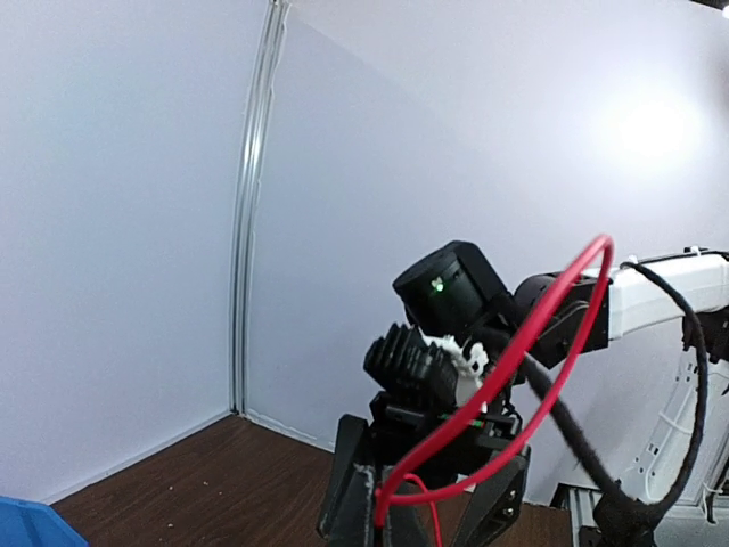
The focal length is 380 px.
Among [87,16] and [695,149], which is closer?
[87,16]

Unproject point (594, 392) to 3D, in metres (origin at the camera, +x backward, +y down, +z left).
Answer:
(-0.559, 0.181, -0.372)

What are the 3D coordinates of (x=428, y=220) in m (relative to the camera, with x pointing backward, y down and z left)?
(-0.642, -0.110, -0.093)

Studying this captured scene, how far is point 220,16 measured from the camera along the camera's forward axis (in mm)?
585

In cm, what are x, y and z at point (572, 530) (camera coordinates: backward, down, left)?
(-47.0, 39.1, -31.7)

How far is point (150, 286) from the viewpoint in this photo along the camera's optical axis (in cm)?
58.4

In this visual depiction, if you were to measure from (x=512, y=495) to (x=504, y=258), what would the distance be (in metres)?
0.465

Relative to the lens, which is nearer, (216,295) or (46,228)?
(46,228)

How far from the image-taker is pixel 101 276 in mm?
489

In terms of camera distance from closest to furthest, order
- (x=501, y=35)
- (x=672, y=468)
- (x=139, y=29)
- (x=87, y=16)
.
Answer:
(x=672, y=468) < (x=87, y=16) < (x=139, y=29) < (x=501, y=35)

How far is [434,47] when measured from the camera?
60.8 cm

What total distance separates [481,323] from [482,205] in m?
0.383

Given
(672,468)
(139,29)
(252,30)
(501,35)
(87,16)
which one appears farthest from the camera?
(252,30)

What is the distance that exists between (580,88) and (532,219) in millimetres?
248

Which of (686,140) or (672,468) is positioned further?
(686,140)

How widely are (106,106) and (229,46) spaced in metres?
0.310

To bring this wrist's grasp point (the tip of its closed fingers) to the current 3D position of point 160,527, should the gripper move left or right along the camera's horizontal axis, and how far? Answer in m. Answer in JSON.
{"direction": "left", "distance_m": 0.300}

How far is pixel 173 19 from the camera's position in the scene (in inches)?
19.44

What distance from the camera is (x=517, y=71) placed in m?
0.559

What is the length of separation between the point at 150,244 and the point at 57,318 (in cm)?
20.6

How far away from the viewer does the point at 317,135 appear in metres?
0.709

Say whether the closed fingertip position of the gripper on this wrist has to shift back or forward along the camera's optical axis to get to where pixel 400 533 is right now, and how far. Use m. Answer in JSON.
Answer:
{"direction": "back", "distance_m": 0.030}

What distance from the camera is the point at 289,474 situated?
0.594 m

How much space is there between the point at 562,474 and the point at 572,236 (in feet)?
1.401

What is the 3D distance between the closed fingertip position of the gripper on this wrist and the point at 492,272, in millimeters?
217

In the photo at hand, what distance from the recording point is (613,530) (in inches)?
13.14

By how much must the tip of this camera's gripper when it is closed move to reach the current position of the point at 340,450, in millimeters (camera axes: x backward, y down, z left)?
(-125, 48, 22)
